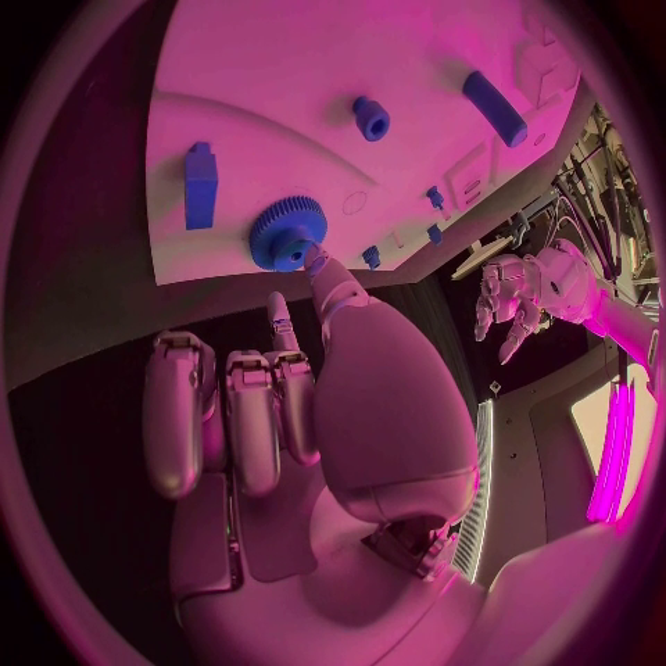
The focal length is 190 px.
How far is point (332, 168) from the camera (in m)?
0.10
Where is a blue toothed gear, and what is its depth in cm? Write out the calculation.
Location: (280, 236)
Endpoints: (259, 266), (314, 200)
Span in pixels = sqrt((314 - 259)**2 + (266 - 200)**2) = 86 px
Real span ~ 5.4 cm
Depth = focal length * real span / span in pixels = 190 * 5.4 / 86 = 11.9 cm
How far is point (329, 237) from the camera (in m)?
0.17
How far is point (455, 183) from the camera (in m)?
0.15
